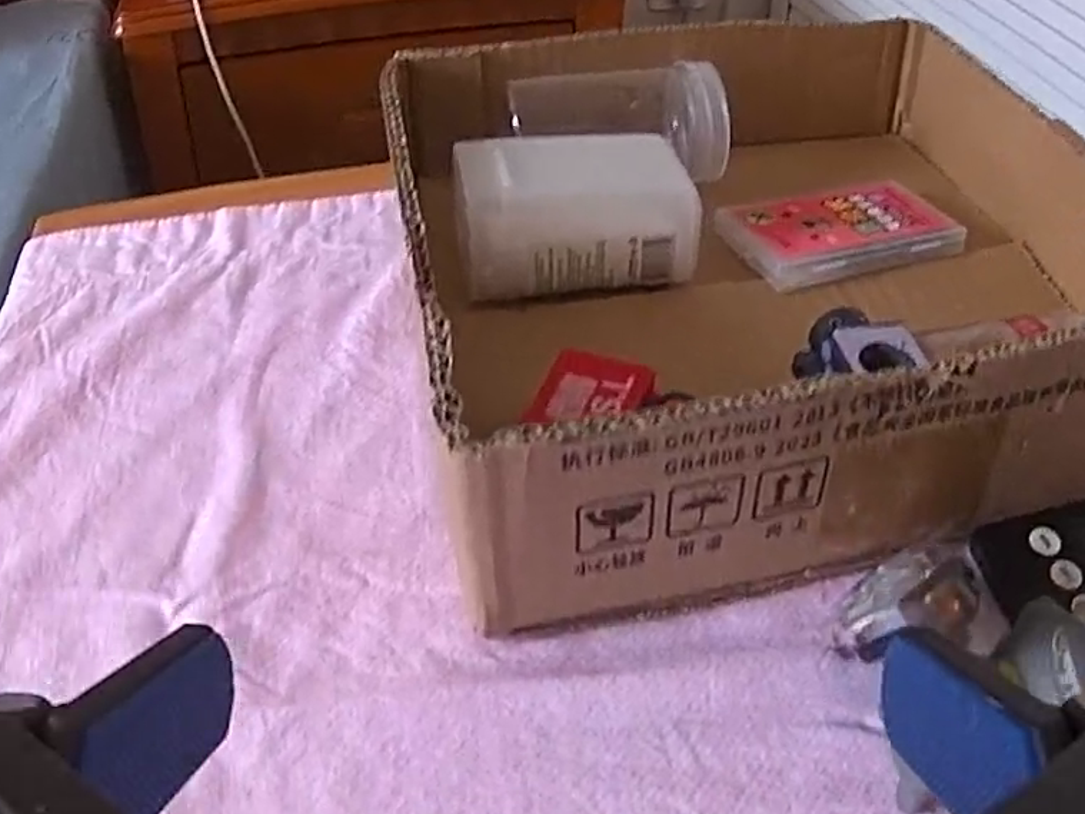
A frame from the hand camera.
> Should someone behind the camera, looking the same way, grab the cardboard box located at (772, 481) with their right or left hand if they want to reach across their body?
Left
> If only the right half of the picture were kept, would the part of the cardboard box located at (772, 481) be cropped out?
No
